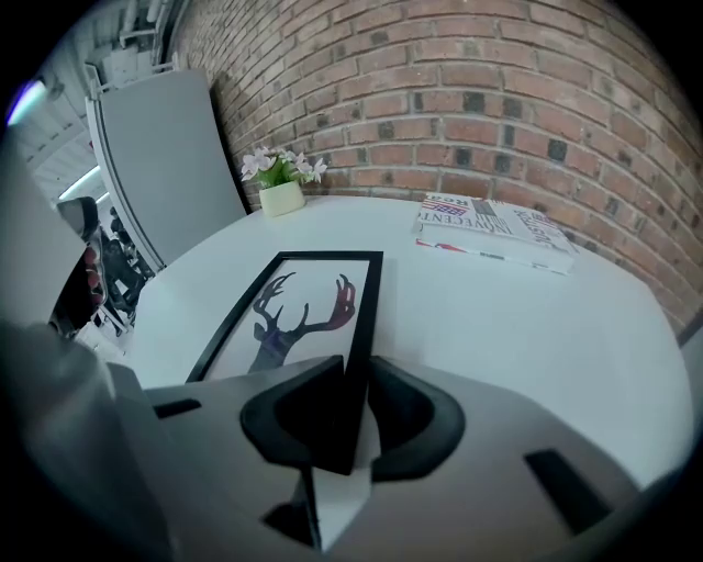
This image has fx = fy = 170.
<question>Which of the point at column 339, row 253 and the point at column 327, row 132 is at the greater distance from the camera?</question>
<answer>The point at column 327, row 132.</answer>
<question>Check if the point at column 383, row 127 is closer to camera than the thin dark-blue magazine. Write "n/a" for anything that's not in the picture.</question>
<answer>n/a</answer>
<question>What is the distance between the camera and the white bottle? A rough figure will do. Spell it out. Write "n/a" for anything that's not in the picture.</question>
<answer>n/a</answer>
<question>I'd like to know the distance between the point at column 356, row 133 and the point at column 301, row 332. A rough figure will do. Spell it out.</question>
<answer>Nineteen inches.</answer>
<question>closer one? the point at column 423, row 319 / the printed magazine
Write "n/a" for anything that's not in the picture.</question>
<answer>The point at column 423, row 319.</answer>
